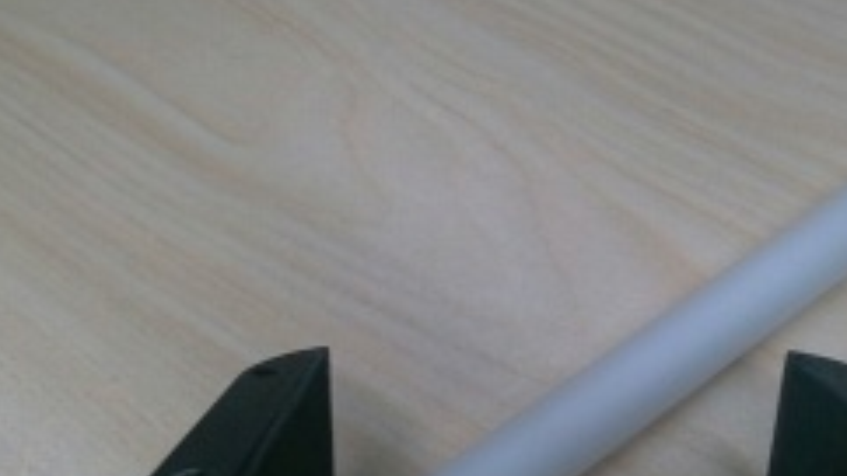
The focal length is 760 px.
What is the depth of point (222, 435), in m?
0.070
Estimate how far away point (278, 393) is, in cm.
7.8
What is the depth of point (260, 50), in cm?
14.9
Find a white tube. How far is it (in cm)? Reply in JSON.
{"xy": [792, 260], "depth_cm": 12.0}
